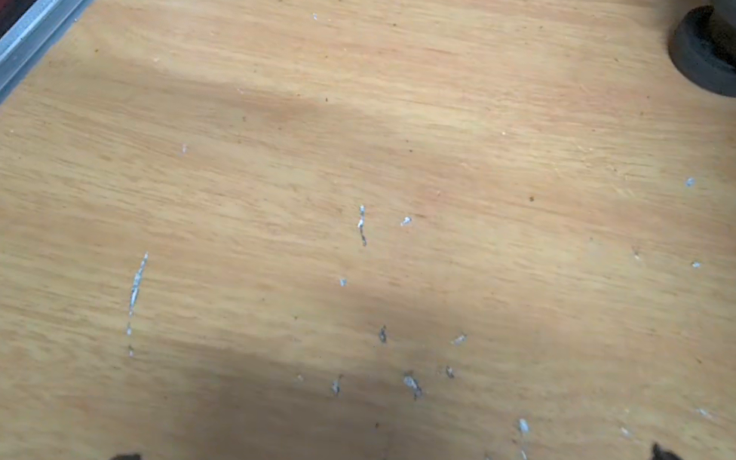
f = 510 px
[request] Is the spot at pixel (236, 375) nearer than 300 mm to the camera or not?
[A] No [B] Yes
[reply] B
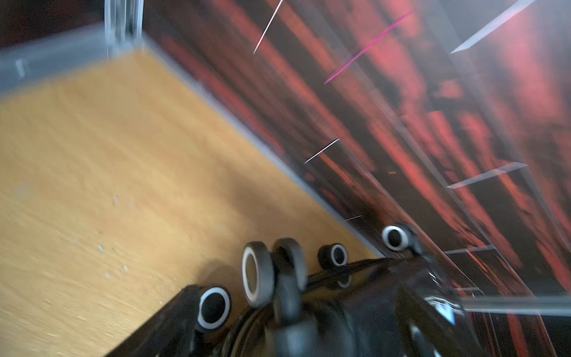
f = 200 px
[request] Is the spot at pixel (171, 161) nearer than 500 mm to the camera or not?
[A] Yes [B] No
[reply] A
